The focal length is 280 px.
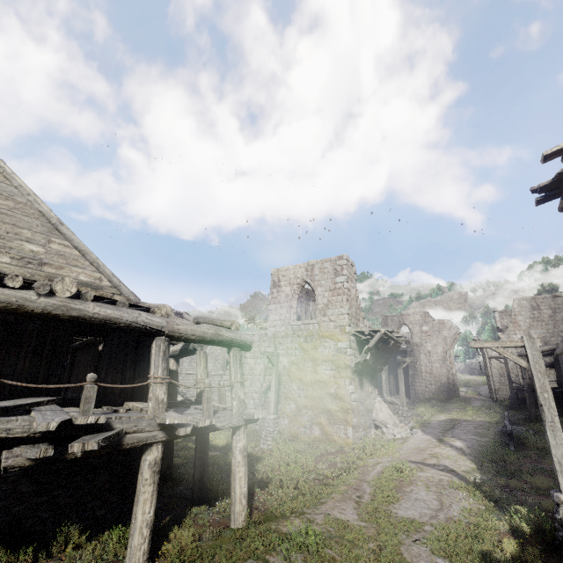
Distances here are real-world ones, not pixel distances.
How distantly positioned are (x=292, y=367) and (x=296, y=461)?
6.10 m

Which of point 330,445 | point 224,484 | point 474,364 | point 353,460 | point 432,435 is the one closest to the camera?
point 224,484

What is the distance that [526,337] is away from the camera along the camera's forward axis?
24.7ft

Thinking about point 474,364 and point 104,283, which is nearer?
point 104,283

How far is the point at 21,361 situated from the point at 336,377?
46.3 feet

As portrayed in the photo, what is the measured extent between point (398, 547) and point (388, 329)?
38.0 ft

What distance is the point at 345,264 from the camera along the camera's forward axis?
18.6 meters

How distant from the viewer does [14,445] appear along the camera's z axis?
493 centimetres

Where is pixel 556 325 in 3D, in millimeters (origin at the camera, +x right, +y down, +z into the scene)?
(28854, 4571, 29547)

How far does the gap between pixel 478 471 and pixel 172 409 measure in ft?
40.0

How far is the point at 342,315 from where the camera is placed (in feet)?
57.6

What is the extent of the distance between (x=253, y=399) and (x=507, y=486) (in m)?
14.7

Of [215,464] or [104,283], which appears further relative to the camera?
[215,464]

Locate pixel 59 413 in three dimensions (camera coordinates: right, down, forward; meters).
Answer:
(-4.31, 2.55, 5.46)

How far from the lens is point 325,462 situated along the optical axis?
41.6 ft

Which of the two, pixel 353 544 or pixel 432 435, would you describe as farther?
pixel 432 435

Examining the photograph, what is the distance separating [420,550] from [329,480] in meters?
5.03

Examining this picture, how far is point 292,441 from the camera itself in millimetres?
16344

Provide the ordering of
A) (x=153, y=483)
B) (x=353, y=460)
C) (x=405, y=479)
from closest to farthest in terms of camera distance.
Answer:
1. (x=153, y=483)
2. (x=405, y=479)
3. (x=353, y=460)

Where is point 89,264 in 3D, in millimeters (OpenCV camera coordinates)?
(-5777, -516, 8461)

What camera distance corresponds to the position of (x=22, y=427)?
4.79 m

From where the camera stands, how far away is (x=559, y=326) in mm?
29344

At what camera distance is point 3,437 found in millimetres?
4633
